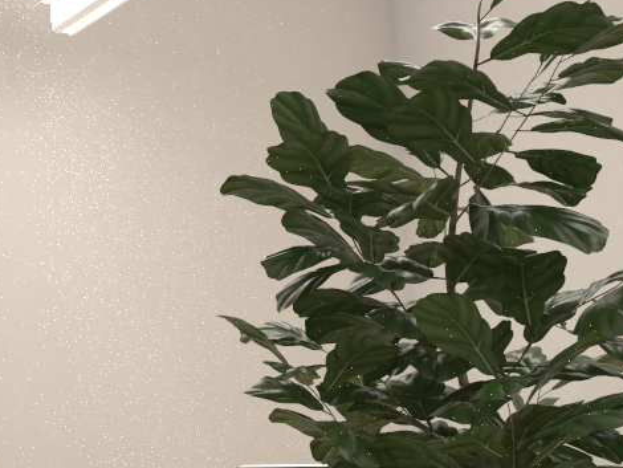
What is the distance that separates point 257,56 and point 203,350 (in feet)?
3.38

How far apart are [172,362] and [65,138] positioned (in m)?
0.75

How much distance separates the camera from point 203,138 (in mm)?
3812

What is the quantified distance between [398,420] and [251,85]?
2.86 m

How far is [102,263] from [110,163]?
1.02ft

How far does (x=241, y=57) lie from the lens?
397 cm

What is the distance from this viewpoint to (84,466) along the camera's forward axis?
333 centimetres

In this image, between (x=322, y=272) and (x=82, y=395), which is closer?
(x=322, y=272)

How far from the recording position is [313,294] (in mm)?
1209

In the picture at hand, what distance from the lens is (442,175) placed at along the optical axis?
4.23m

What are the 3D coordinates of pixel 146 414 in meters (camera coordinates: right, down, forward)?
(-0.50, 0.54, 3.49)

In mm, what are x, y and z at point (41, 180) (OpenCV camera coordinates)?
(-786, -158, 3397)

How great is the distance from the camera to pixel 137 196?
361 centimetres

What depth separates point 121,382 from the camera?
3.46m

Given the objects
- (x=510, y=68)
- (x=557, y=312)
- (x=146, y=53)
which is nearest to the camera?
(x=557, y=312)

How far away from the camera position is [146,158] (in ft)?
12.0

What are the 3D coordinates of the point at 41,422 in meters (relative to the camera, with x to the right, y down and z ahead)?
(-0.77, 0.53, 3.26)

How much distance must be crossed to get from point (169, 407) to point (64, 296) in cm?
48

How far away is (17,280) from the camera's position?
10.8 feet

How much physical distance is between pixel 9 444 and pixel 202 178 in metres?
1.09

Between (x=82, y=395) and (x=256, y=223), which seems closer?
(x=82, y=395)

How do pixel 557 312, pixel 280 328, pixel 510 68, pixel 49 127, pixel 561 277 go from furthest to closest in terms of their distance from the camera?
1. pixel 510 68
2. pixel 49 127
3. pixel 280 328
4. pixel 557 312
5. pixel 561 277

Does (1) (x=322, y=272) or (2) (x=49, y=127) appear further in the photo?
(2) (x=49, y=127)
